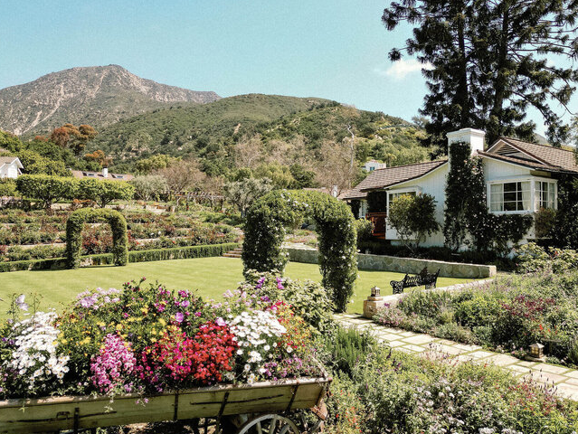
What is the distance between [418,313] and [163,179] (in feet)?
139

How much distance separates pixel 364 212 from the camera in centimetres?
2795

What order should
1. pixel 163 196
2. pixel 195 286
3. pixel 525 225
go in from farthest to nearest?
pixel 163 196 > pixel 525 225 > pixel 195 286

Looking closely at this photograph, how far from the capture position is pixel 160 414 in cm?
281

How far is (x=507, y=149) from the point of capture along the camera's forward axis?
2076 centimetres

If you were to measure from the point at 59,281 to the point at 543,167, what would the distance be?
21171 mm

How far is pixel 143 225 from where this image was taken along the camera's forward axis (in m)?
27.6

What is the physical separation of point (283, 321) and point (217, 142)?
7488cm

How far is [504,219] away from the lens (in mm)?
18250

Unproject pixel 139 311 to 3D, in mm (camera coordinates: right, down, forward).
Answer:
(-1289, 818, 3216)

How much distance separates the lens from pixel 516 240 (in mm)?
17777

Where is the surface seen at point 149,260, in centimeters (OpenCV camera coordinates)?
(-808, 256, 2169)

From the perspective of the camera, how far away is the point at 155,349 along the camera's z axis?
9.33ft

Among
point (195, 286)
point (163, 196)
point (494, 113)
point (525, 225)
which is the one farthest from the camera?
point (163, 196)

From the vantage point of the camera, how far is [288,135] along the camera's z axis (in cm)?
7040

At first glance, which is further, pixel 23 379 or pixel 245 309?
pixel 245 309

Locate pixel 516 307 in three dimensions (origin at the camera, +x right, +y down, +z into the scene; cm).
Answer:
(432, 173, 719)

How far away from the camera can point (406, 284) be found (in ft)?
36.6

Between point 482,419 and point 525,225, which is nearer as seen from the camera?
point 482,419

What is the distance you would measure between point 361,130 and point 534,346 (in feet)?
213

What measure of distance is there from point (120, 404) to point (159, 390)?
0.27m

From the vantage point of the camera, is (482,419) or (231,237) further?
(231,237)

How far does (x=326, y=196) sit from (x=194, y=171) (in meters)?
45.5
